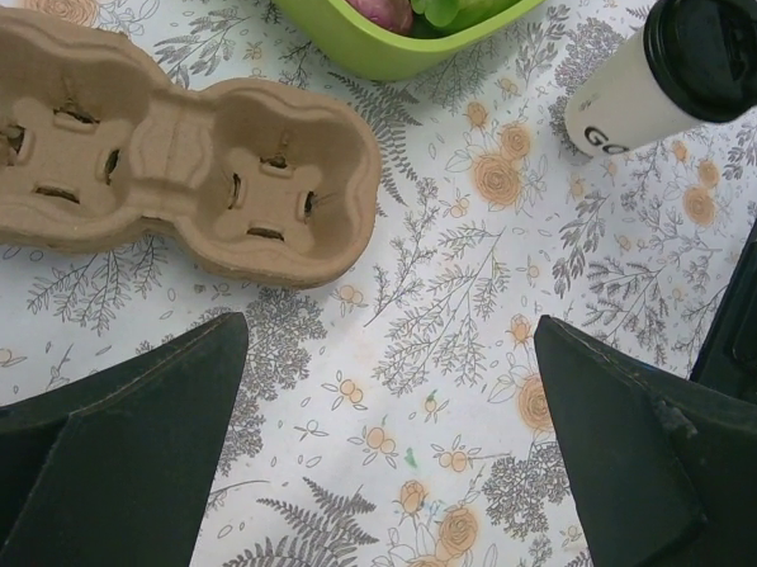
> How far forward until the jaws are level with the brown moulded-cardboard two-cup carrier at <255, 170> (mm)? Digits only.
152
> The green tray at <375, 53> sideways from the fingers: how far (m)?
0.012 left
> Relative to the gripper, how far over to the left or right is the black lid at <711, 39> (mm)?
193 right
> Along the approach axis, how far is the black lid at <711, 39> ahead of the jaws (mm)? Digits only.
217
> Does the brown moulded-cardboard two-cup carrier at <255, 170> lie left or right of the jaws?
left
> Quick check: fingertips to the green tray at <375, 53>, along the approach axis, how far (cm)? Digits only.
21.5
